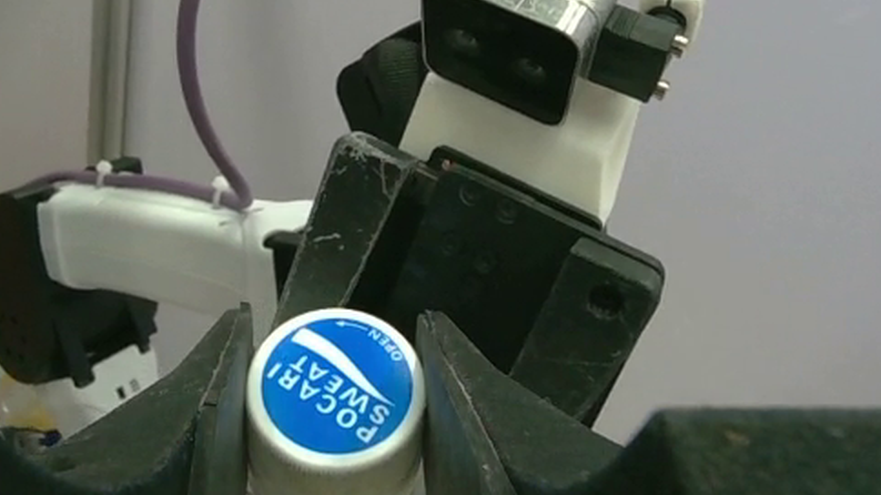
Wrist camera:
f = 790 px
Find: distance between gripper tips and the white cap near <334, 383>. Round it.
2 cm

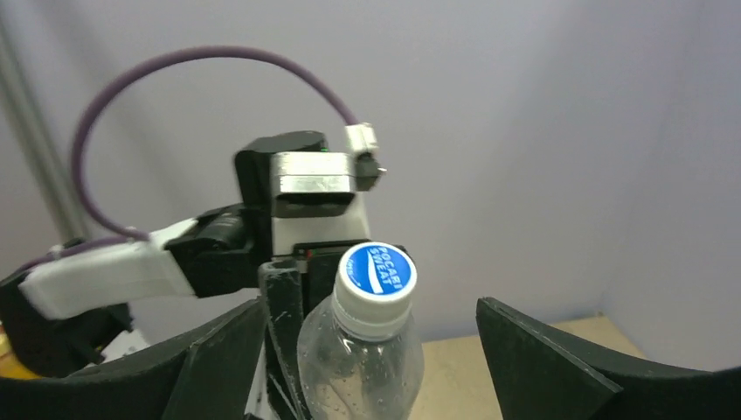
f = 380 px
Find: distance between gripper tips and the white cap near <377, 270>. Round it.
2 cm

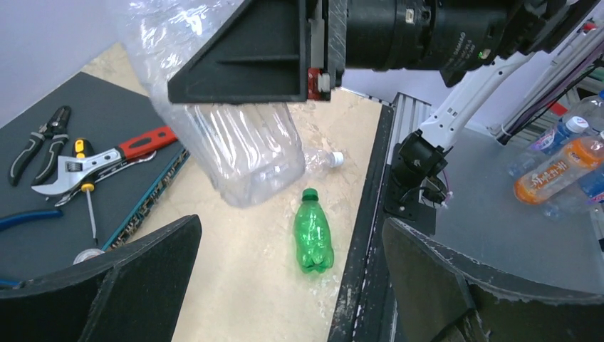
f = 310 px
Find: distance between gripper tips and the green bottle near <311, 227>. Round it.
40 cm

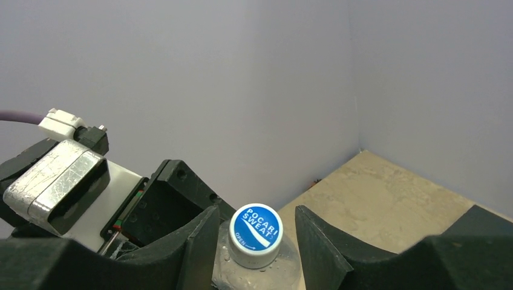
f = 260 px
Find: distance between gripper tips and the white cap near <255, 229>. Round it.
1 cm

